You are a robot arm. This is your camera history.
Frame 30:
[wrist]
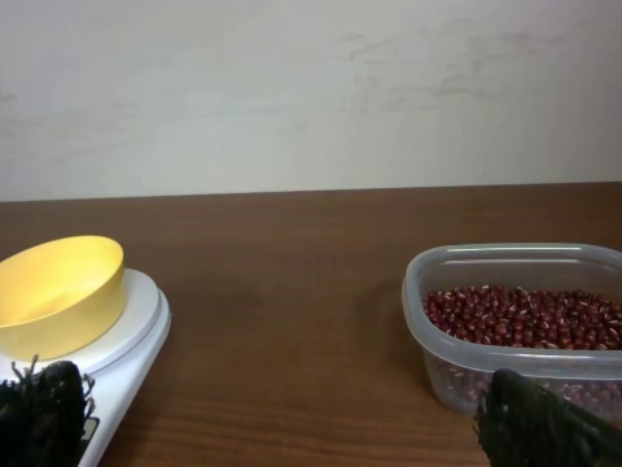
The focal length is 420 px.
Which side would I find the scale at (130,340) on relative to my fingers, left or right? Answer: Left
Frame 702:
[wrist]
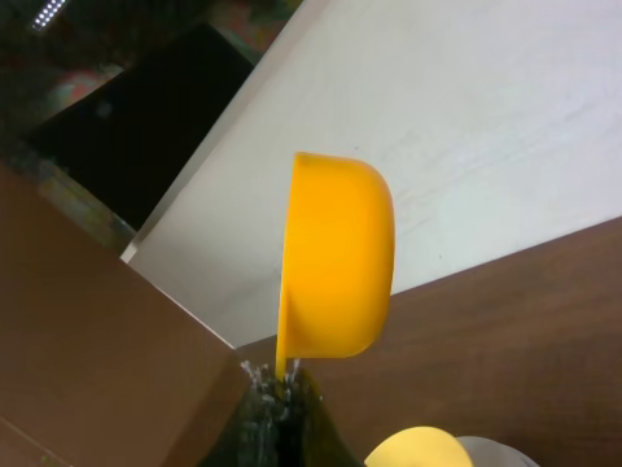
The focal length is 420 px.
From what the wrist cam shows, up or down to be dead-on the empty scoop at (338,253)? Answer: Up
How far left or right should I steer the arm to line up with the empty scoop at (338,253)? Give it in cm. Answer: Right by 1.2 cm
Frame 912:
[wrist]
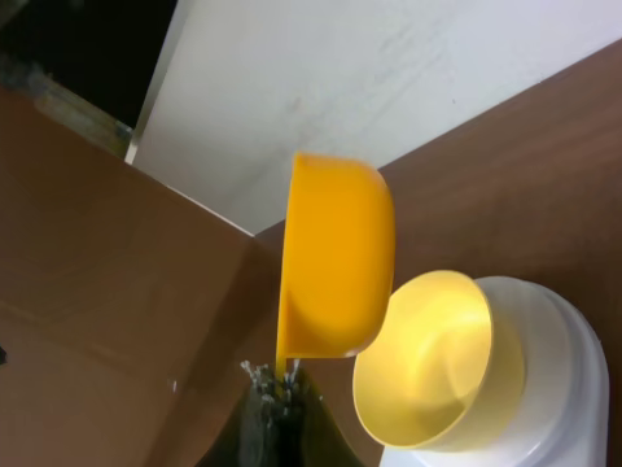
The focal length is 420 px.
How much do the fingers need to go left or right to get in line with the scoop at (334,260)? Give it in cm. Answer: Right by 1.2 cm
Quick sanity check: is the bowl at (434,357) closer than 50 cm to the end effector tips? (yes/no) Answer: Yes
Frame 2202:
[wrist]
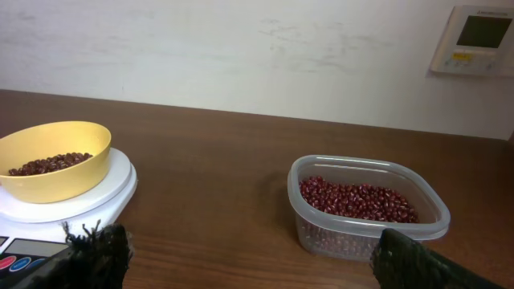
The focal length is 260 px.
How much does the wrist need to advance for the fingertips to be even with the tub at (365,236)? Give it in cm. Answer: 10.9 cm
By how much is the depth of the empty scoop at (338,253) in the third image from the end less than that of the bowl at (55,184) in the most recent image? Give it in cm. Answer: 15.7 cm
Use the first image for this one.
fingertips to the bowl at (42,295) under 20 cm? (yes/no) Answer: No
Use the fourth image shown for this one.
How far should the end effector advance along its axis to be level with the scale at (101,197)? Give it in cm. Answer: 17.0 cm
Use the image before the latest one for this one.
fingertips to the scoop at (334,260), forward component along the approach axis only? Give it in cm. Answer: 2.2 cm
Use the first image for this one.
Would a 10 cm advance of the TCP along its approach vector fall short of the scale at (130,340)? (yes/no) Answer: Yes
